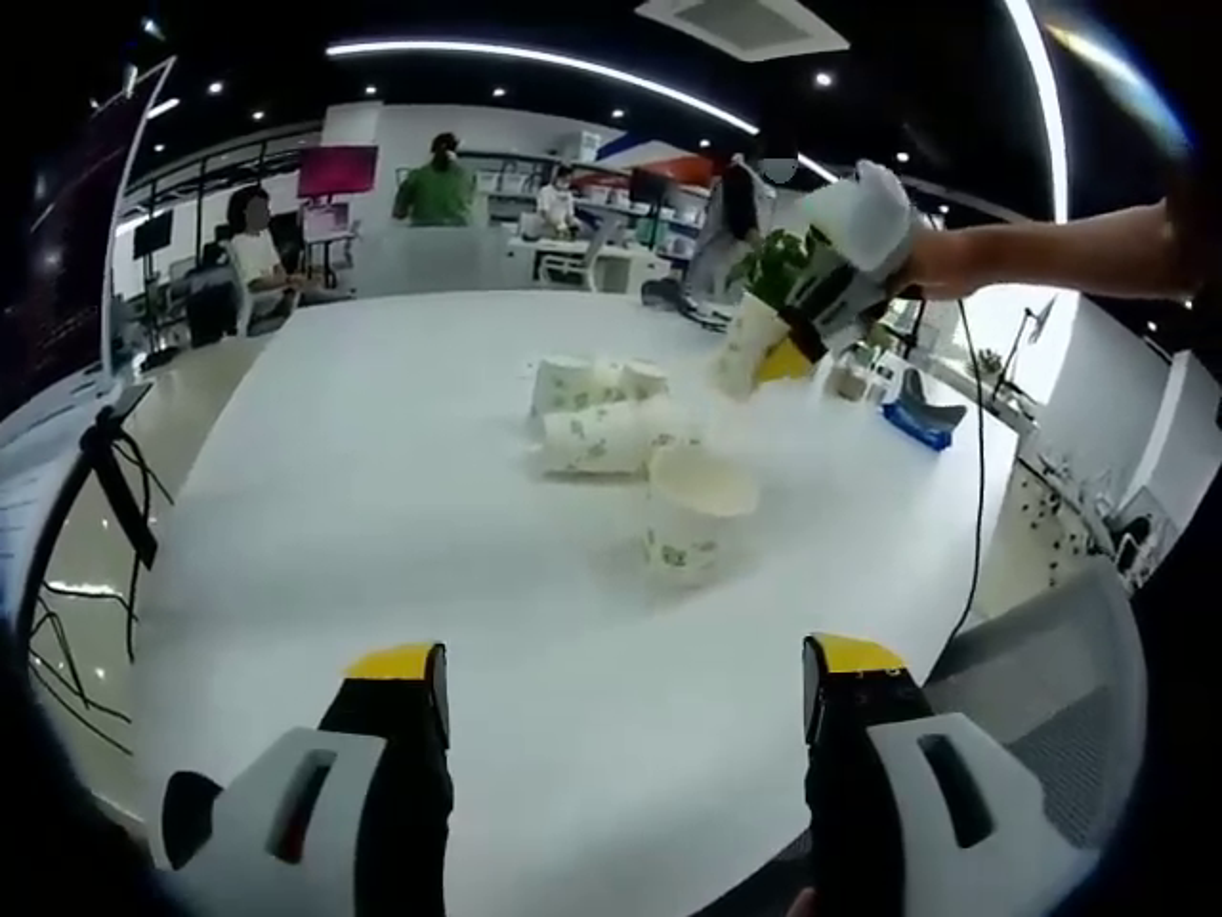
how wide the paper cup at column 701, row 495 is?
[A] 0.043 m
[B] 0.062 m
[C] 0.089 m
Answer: [B] 0.062 m
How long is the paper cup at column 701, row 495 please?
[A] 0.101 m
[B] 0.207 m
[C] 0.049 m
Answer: [A] 0.101 m
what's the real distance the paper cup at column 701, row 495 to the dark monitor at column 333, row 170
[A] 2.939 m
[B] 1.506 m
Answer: [A] 2.939 m
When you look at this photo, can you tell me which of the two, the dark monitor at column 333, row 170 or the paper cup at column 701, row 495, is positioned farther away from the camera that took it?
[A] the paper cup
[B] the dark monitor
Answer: [B] the dark monitor
